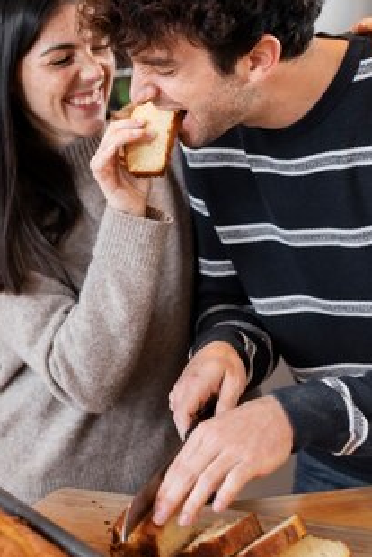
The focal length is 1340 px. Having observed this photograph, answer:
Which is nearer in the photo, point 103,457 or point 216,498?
point 216,498

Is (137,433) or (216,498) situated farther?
(137,433)

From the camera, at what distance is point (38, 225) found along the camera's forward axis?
2002mm

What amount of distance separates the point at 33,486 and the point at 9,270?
12.5 inches

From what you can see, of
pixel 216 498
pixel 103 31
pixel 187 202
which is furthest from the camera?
pixel 187 202

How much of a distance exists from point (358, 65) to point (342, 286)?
0.96 ft

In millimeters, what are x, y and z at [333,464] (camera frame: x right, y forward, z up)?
(208, 1915, -262)

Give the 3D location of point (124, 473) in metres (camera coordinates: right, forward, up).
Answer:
(-0.09, 1.97, -0.28)

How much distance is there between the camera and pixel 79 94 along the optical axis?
2.03 m

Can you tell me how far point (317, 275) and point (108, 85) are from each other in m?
0.50

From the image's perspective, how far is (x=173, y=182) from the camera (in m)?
2.04

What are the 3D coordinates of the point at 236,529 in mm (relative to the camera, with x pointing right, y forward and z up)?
(53, 1428, -262)

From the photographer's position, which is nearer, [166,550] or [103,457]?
[166,550]

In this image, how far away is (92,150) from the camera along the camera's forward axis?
208 cm

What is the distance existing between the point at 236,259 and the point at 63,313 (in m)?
0.26

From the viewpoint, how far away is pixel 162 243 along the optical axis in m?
1.82

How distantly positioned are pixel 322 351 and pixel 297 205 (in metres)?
0.20

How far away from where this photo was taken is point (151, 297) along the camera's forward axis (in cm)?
183

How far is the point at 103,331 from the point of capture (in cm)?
183

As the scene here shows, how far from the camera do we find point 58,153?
208 centimetres

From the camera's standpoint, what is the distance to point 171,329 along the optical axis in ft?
6.46

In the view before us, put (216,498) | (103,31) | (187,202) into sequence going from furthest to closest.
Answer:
(187,202), (103,31), (216,498)

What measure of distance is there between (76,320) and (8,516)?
553 mm
